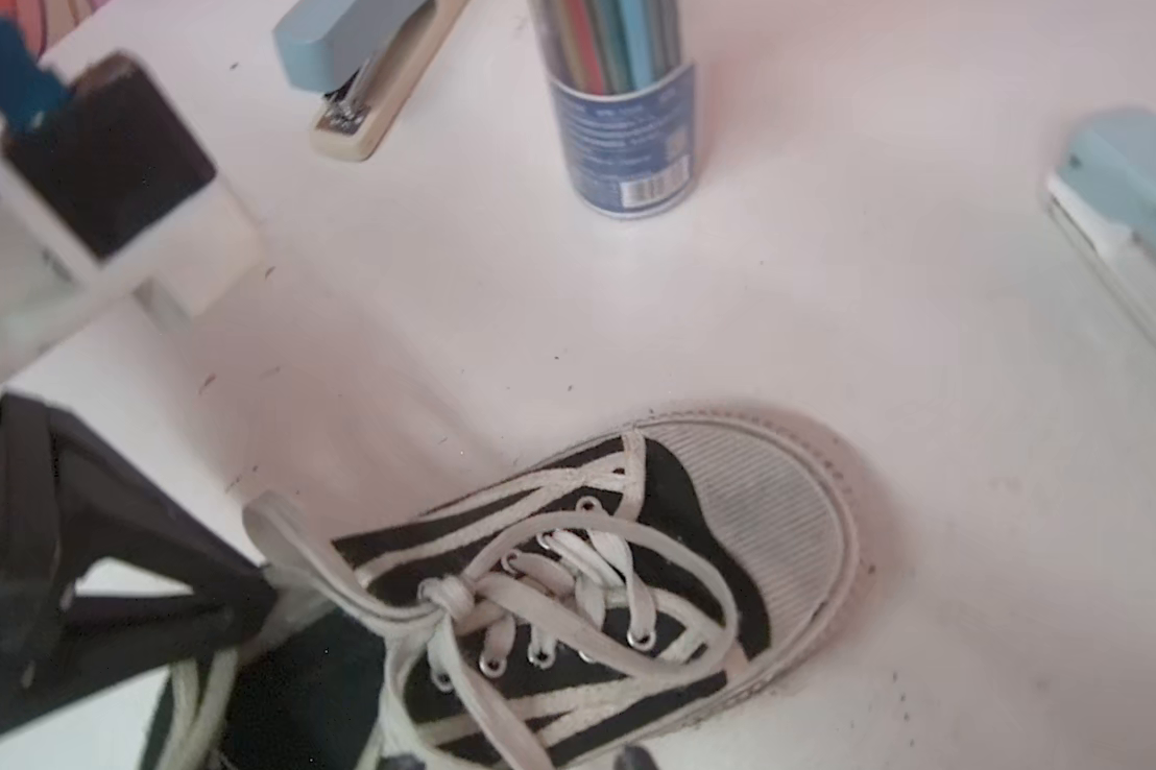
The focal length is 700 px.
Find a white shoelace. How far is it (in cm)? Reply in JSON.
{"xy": [555, 592], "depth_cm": 23.8}
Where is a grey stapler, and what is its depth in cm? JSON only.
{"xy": [361, 35], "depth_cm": 36.5}
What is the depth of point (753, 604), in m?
0.243
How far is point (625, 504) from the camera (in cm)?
25.7
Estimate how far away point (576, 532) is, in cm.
24.7
